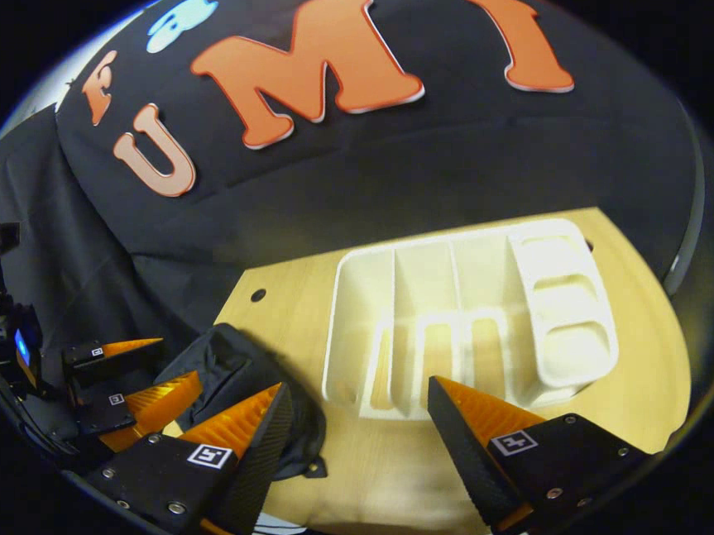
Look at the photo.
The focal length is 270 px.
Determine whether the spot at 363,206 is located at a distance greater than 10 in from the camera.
Yes

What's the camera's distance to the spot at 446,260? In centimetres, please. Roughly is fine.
36

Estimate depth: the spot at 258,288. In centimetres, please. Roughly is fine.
76

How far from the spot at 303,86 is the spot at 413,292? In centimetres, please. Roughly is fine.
44

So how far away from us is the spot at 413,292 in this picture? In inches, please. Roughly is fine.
16

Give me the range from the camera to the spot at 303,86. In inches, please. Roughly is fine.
14

